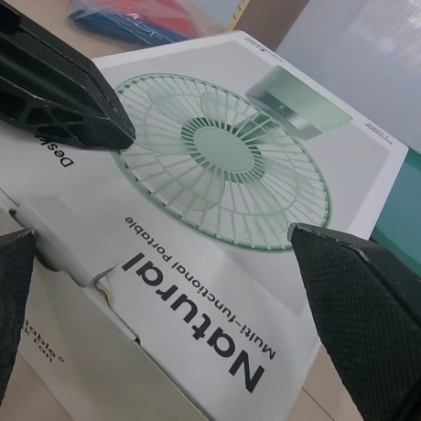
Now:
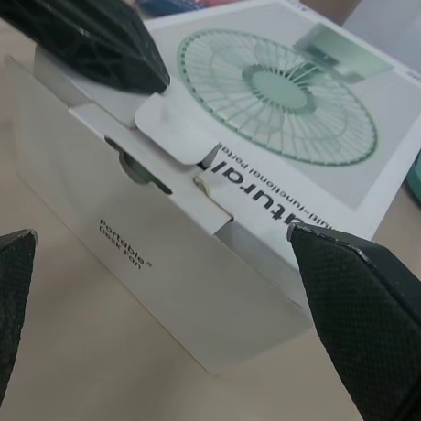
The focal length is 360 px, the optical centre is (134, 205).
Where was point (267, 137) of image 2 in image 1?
[201, 215]
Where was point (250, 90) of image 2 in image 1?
[188, 151]
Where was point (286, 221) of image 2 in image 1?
[211, 342]
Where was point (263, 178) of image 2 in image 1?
[188, 276]
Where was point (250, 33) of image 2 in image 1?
[199, 78]
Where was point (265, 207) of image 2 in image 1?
[186, 320]
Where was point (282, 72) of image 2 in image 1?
[229, 127]
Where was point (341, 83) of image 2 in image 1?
[295, 139]
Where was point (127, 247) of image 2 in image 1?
[37, 336]
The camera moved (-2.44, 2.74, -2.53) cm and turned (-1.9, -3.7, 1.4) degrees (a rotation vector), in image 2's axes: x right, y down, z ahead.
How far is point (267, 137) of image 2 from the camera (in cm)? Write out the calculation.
In image 1: (201, 215)
Lens distortion: small
With the camera's turn undone = (201, 215) rotated by (1.9, 3.7, -1.4) degrees = (225, 201)
Shift in y = 201 - 137 = 64 px
Pixels from centre = 201 - 205 = -4 px
Depth = (focal length * move down - pixels from centre * move ahead) / shift = (360 * 2.74 - (-4) * (-2.53)) / 64 = (986.4 - 10.12) / 64 = 976.28 / 64 = 15.3 cm
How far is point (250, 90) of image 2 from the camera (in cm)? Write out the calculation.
In image 1: (188, 151)
Lens distortion: small
With the camera's turn undone = (188, 151) rotated by (1.9, 3.7, -1.4) degrees = (211, 136)
Shift in y = 136 - 90 = 46 px
Pixels from centre = 136 - 205 = -69 px
Depth = (focal length * move down - pixels from centre * move ahead) / shift = (360 * 2.74 - (-69) * (-2.53)) / 46 = (986.4 - 174.57) / 46 = 811.83 / 46 = 17.6 cm
